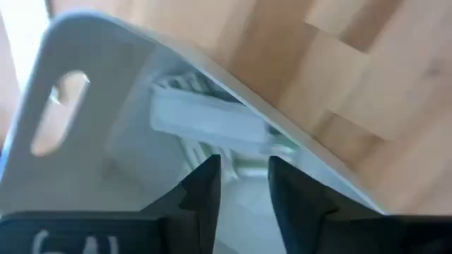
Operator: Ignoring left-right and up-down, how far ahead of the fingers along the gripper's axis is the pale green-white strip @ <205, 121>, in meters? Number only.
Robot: 0.058
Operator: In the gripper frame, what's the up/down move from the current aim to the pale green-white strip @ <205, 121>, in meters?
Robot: up: 0.005
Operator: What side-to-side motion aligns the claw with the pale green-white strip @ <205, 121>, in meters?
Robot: left: 0.026
